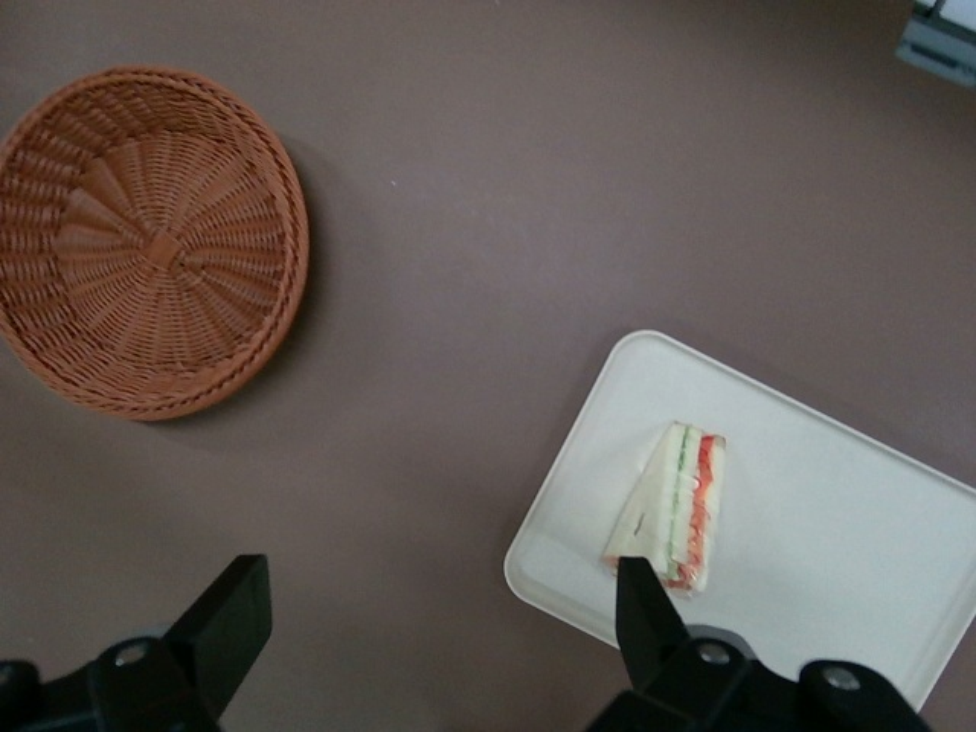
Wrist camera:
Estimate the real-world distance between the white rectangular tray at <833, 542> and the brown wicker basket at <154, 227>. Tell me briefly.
Straight line: 663 millimeters.
